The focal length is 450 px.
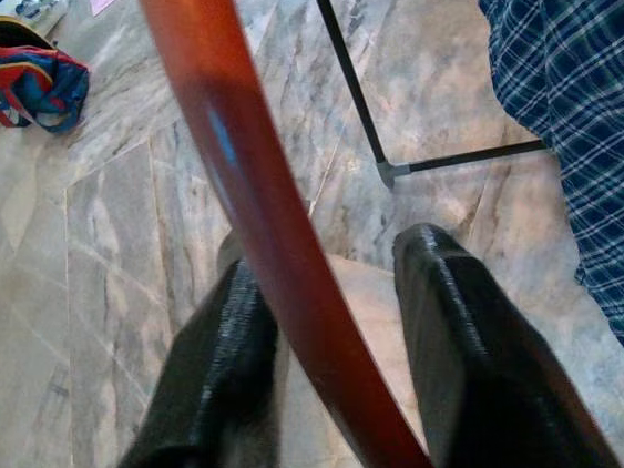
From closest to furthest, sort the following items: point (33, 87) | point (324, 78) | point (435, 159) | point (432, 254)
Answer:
1. point (432, 254)
2. point (435, 159)
3. point (324, 78)
4. point (33, 87)

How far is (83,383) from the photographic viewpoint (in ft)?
3.404

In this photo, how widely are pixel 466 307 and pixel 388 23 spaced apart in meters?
1.010

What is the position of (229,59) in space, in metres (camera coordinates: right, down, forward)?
(-0.011, -0.024, 0.061)

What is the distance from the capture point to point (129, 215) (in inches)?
44.00

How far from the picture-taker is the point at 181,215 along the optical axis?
1049mm

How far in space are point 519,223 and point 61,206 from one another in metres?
1.150

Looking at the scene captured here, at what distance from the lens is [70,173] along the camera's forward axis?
125.5 centimetres

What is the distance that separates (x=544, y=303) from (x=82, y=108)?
1.297 m

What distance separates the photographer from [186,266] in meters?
1.005

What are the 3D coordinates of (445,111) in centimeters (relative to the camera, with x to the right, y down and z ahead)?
(25.4, -23.4, 85.5)

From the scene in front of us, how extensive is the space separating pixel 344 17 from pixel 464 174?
47.8 cm

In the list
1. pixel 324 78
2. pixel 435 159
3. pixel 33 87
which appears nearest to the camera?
pixel 435 159

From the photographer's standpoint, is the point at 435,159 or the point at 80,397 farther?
the point at 80,397

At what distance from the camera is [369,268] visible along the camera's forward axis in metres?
0.836

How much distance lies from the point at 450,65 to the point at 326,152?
0.968ft

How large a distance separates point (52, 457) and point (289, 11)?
118.0 cm

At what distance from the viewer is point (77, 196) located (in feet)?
3.994

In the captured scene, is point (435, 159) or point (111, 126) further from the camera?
point (111, 126)

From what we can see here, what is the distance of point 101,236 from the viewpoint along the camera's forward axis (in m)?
1.138

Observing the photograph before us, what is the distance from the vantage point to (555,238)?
72.3cm

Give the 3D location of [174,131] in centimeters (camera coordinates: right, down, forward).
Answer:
(-34.8, -25.9, 112.8)

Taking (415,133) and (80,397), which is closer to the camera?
(415,133)
